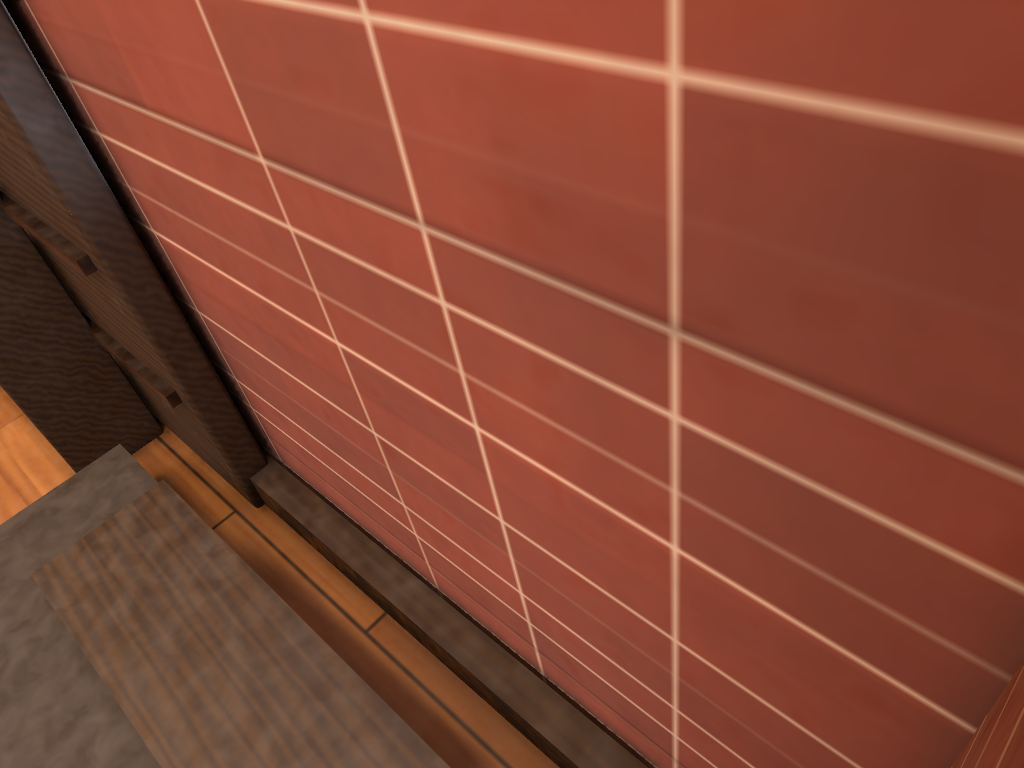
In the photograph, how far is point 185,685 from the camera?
3.521 feet

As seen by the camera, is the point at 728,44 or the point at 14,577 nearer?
the point at 728,44

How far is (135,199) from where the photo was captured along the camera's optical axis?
113.8 centimetres

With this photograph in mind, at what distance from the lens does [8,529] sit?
1483mm

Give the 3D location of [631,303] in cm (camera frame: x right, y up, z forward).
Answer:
(7.6, 5.1, 48.1)

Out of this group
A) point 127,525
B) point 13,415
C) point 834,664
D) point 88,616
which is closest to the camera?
point 834,664

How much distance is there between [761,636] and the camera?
24.39 inches

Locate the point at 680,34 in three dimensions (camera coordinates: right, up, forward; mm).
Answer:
(77, 159, 343)

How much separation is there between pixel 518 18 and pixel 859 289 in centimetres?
22.6

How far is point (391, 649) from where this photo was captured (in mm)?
1307

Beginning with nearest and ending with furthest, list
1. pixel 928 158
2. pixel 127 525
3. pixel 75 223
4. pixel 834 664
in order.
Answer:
pixel 928 158 < pixel 834 664 < pixel 75 223 < pixel 127 525

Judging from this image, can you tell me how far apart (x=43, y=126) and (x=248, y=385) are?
0.512 m

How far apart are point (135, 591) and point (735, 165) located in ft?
3.883

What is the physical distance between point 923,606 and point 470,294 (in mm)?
386

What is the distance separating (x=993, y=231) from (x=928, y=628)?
0.281 m

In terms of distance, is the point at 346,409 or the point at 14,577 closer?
the point at 346,409

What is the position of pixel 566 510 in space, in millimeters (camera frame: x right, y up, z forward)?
(53, -123, 736)

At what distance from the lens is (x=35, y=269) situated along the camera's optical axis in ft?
4.760

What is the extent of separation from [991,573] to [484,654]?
888 mm

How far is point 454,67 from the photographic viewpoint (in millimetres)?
463

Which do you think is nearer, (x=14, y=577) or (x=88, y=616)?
(x=88, y=616)

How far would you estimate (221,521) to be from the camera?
5.162 feet

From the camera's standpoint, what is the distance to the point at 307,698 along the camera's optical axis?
1.032 metres
